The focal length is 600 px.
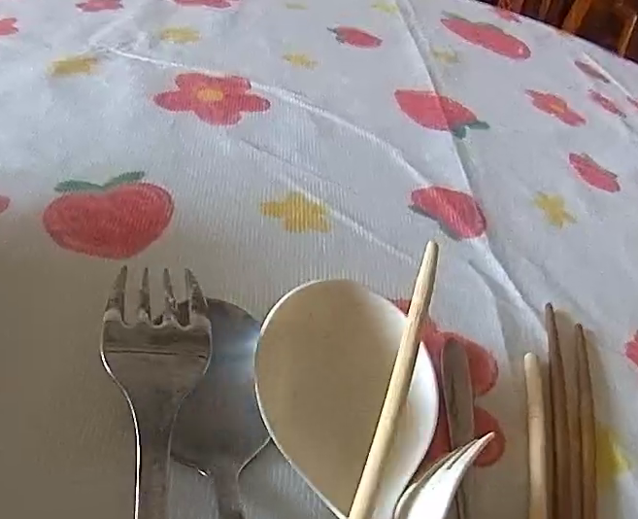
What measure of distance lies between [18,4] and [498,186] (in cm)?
35.7

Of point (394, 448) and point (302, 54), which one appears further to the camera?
point (302, 54)

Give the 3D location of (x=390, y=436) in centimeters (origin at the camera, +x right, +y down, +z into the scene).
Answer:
(2.0, 4.4, 15.0)

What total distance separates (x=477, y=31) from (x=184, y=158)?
339mm

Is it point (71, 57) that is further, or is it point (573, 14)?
point (573, 14)

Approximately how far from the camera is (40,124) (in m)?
0.261

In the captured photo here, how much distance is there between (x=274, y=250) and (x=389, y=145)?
10.5 centimetres

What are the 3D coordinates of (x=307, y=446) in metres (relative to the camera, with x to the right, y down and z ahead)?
(-0.002, 0.047, 0.146)

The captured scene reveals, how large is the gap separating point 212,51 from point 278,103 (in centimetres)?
7.1

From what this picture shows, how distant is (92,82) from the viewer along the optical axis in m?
0.298

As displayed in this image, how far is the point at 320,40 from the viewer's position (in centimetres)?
38.3

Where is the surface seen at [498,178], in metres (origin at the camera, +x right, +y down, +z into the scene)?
(0.092, -0.044, 0.295)

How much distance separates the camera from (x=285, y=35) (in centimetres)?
38.0

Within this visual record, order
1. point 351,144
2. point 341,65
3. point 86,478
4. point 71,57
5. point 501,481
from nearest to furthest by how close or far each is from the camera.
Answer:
point 86,478 → point 501,481 → point 351,144 → point 71,57 → point 341,65

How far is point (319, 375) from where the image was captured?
0.515 ft

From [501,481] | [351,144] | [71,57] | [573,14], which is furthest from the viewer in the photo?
[573,14]

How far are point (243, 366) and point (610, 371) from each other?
0.146 metres

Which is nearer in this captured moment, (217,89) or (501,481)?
(501,481)

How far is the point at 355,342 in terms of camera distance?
165 millimetres

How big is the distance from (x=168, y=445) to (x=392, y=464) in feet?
0.192

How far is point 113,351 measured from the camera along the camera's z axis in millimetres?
152

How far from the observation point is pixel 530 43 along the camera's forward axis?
0.499 meters

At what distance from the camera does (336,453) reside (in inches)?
5.82
